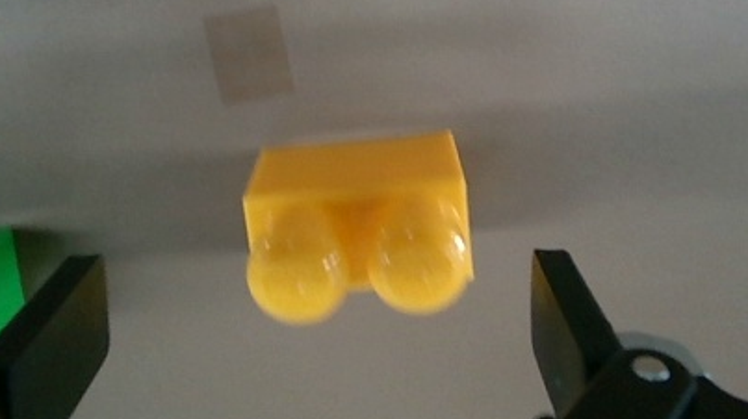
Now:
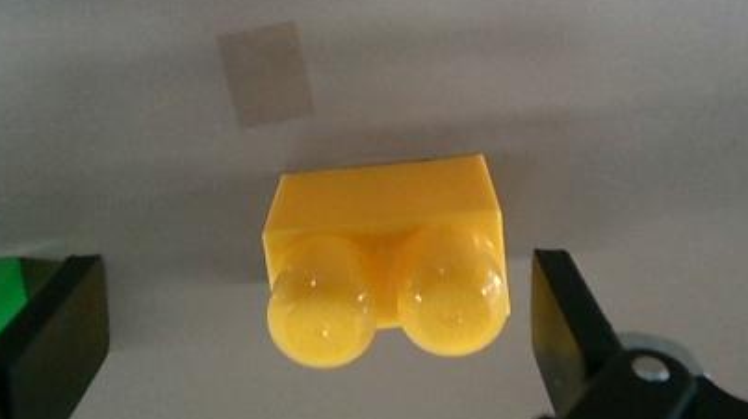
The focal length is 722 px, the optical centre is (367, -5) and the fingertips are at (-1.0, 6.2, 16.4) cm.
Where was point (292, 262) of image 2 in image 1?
[270, 226]
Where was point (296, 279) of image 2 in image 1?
[273, 241]
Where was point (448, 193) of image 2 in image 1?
[416, 164]
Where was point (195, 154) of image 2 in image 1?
[180, 127]
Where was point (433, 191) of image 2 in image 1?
[403, 163]
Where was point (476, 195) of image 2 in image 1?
[442, 166]
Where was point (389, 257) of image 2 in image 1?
[361, 223]
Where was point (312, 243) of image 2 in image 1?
[289, 210]
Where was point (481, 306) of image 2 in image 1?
[445, 268]
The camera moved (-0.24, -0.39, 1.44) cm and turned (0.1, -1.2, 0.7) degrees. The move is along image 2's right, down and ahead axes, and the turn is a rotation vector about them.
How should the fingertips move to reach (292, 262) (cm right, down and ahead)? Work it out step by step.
Match in image 1: (270, 226)
Lens distortion: small
With the camera's turn undone = (270, 226) rotated by (-0.1, 1.2, -0.7) degrees = (288, 228)
Parallax in y = 228 - 262 = -34 px
Pixels from centre = 228 - (-5) = 233 px
Depth = (focal length × move down - pixels from centre × move ahead) / parallax = (722 × (-0.39) - 233 × 1.44) / (-34) = (-281.58 - 335.52) / (-34) = -617.1 / (-34) = 18.2 cm
Right of the camera = (x - centre x) × depth / focal length = (292 - 367) × 18.2 / 722 = -1.9 cm
Down from the camera = (y - centre y) × depth / focal length = (262 - (-5)) × 18.2 / 722 = 6.7 cm
From the fingertips = (right, down, depth) - fingertips = (-1.9, 6.7, 18.2) - (-1.0, 6.2, 16.4) = (-0.9, 0.5, 1.8) cm
If I closed now, would that point be between the fingertips? no
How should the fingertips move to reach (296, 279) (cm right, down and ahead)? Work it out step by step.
Match in image 1: (273, 241)
Lens distortion: small
With the camera's turn undone = (273, 241) rotated by (-0.1, 1.2, -0.7) degrees = (291, 243)
Parallax in y = 243 - 279 = -36 px
Pixels from centre = 243 - (-5) = 248 px
Depth = (focal length × move down - pixels from centre × move ahead) / parallax = (722 × (-0.39) - 248 × 1.44) / (-36) = (-281.58 - 357.12) / (-36) = -638.7 / (-36) = 17.7 cm
Right of the camera = (x - centre x) × depth / focal length = (296 - 367) × 17.7 / 722 = -1.7 cm
Down from the camera = (y - centre y) × depth / focal length = (279 - (-5)) × 17.7 / 722 = 7.0 cm
From the fingertips = (right, down, depth) - fingertips = (-1.7, 7.0, 17.7) - (-1.0, 6.2, 16.4) = (-0.7, 0.8, 1.3) cm
If I closed now, would that point be between the fingertips? maybe
